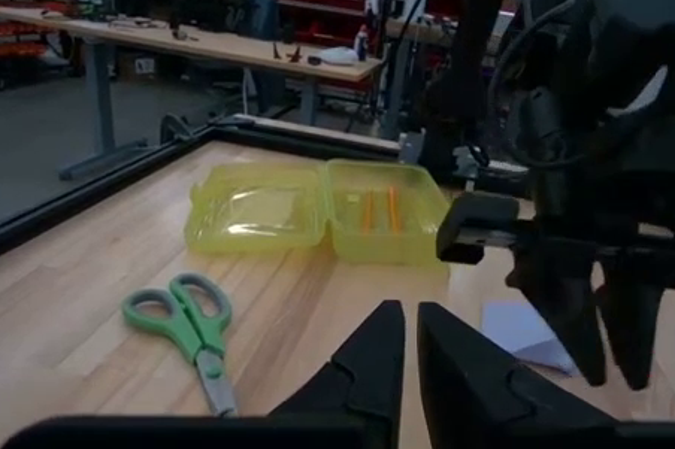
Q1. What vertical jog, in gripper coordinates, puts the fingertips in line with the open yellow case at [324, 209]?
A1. 92 mm down

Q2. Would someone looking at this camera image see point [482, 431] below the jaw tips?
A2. Yes

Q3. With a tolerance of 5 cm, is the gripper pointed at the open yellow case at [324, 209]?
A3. No

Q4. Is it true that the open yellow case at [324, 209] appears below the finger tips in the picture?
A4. No

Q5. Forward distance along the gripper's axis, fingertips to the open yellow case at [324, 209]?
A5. 426 mm

